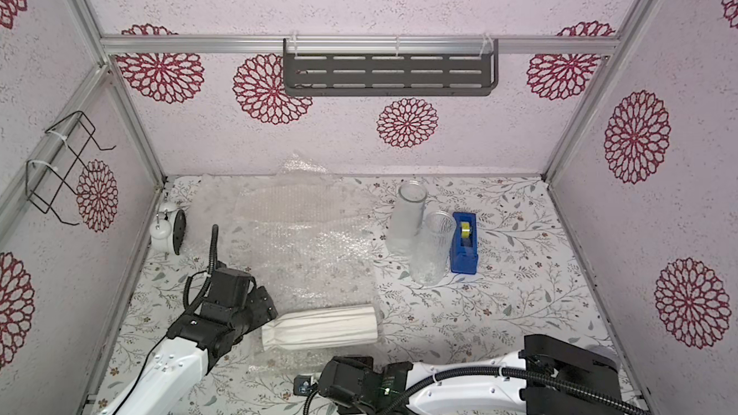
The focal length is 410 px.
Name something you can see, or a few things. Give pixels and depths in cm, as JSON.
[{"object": "blue tape dispenser", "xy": [464, 256], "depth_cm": 98.1}]
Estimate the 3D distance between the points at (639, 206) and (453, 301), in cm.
46.2
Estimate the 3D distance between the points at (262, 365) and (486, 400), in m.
0.516
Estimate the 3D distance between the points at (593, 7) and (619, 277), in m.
0.624
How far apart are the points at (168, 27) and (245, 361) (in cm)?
76.4
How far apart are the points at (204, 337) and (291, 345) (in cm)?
30.7
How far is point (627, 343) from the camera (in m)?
0.962
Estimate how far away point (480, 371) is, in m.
0.513
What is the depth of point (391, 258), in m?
1.059
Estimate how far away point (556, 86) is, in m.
1.064
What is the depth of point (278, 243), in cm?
104.8
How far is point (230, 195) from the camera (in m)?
1.192
